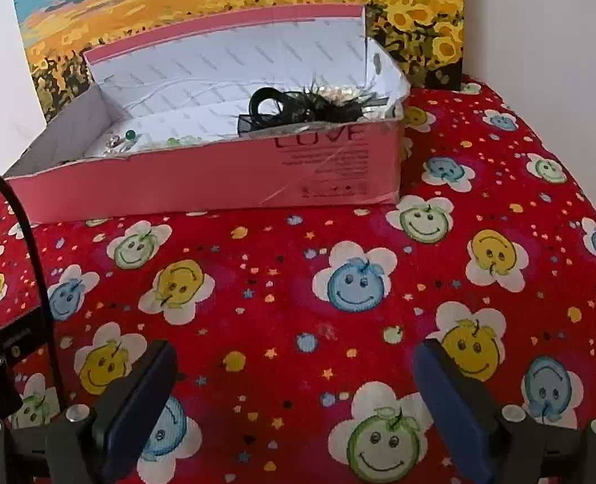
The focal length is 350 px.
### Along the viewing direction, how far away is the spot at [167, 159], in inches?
6.7

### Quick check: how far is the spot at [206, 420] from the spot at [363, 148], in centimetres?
14.3

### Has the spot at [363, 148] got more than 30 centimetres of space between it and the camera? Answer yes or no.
no

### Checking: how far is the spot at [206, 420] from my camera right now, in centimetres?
11.7

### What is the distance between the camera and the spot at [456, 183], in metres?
0.199

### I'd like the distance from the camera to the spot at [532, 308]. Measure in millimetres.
134

